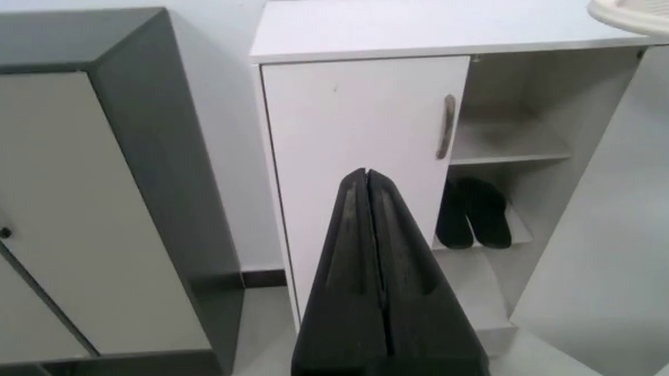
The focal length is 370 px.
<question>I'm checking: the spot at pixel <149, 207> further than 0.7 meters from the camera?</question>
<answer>No</answer>
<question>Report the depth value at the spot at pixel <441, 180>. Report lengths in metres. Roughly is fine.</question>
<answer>0.52</answer>
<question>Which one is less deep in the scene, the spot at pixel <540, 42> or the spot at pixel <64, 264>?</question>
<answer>spot at pixel <540, 42></answer>
